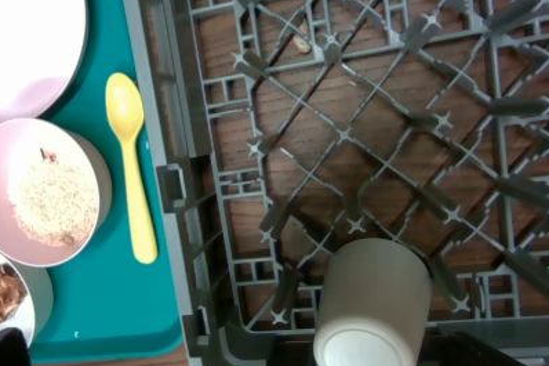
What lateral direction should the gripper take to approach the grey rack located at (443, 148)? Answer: right
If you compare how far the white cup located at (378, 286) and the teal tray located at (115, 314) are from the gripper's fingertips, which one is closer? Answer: the white cup
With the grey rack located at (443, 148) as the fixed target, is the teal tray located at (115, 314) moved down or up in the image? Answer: up
